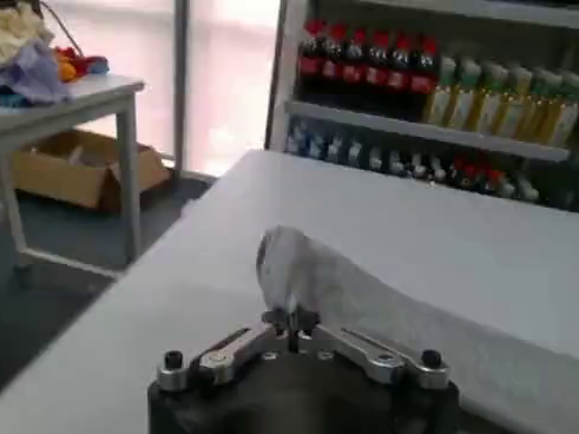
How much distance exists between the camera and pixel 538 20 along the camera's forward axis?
1.12 metres

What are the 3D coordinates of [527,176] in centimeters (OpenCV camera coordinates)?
(83.5, -14.2, 141.3)

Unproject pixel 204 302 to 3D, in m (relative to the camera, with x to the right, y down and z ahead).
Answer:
(-0.066, 0.066, 0.297)

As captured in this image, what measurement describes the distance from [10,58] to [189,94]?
4.546ft

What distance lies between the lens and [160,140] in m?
2.20

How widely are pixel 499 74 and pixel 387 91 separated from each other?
323 millimetres

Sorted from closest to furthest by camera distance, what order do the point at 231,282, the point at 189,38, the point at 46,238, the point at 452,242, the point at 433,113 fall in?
the point at 231,282
the point at 452,242
the point at 433,113
the point at 46,238
the point at 189,38

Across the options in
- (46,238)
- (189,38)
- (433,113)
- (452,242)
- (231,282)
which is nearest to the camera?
(231,282)

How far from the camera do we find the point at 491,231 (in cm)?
48.6

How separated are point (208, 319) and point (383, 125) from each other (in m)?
1.13

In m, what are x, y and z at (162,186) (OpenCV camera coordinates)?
(-0.716, -0.168, 2.143)

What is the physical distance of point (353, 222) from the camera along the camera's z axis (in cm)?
45.6

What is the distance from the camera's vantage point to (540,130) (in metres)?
1.24

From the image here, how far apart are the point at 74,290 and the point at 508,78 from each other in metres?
1.60

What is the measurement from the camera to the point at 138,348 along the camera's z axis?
248mm

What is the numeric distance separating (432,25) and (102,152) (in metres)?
1.77

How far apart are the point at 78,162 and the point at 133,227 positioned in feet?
3.77

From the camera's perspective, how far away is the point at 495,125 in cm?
125.3

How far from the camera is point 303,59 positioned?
1277 mm

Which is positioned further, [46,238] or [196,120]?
[196,120]

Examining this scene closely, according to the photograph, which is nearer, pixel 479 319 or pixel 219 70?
pixel 479 319

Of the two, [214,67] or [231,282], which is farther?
[214,67]

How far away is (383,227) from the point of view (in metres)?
0.46
